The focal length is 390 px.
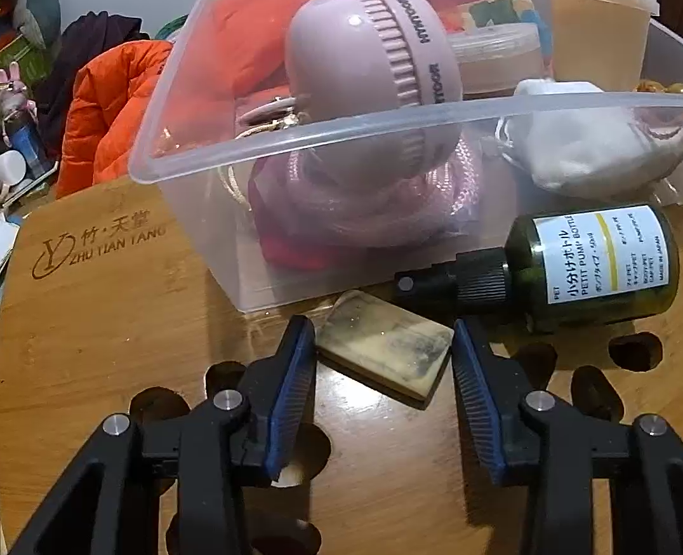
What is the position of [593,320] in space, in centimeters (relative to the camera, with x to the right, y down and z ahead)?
(7.9, 1.6, 10.4)

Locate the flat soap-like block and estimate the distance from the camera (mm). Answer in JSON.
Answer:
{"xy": [386, 348], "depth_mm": 118}

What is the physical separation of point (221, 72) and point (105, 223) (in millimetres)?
100

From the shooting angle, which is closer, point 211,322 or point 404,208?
point 404,208

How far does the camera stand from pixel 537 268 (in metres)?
0.100

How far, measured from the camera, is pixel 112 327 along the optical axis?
14.0cm

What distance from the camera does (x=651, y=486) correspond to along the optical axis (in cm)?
4.5

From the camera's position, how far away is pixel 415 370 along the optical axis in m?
0.114

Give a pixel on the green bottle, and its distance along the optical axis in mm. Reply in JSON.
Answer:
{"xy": [590, 268], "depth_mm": 96}

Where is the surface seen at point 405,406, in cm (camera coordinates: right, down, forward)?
(1.9, 4.2, 12.0)

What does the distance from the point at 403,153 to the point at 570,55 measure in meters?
0.155

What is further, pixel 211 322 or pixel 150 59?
pixel 150 59

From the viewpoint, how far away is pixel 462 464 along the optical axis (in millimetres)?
107

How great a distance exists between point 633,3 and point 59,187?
49.6 centimetres

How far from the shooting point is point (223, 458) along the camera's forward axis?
0.065m

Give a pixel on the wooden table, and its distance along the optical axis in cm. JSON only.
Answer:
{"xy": [120, 326], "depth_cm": 14.0}

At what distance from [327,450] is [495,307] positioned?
0.226ft

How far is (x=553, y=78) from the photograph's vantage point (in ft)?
0.568

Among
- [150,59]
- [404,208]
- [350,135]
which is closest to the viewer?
[350,135]

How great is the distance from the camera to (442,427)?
0.375 feet
